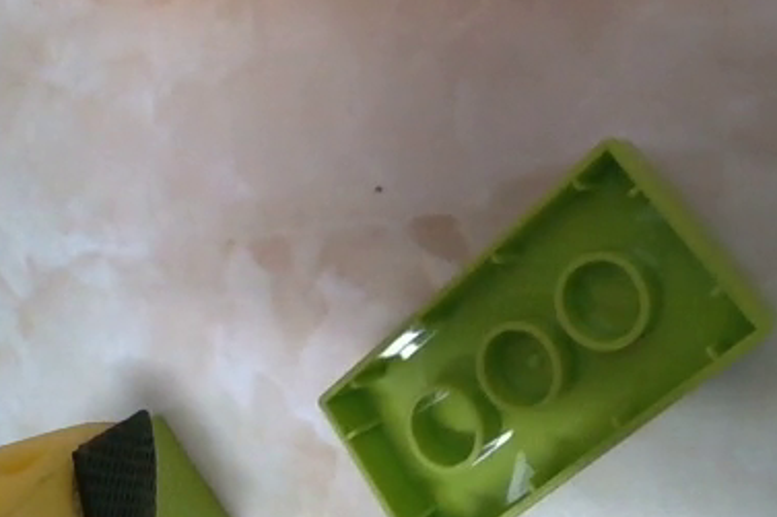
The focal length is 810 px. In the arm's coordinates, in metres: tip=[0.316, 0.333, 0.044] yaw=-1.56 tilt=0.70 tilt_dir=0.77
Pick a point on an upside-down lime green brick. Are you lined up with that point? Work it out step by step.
Upside-down lime green brick: at (545, 355)
Going straight down, the gripper lands at: (557, 412)
Error right in the picture: about -0.002 m
Error up in the picture: about 0.007 m
Picture right, in the arm's axes = (cos(yaw), sin(yaw)) = (cos(-1.56), sin(-1.56)) = (0.011, -1.000)
Picture up, in the arm's axes = (-sin(yaw), cos(yaw)) = (1.000, 0.011)
Move = error right * picture right + error up * picture up = -0.002 * (0.011, -1.000) + 0.007 * (1.000, 0.011) = (0.007, 0.002) m
Goal = tip + move = (0.316, 0.333) + (0.007, 0.002) = (0.323, 0.335) m
Distance to move = sqrt(0.007^2 + 0.002^2) = 0.007 m
Lined up (within 0.02 m)? 0.007 < 0.02, so yes
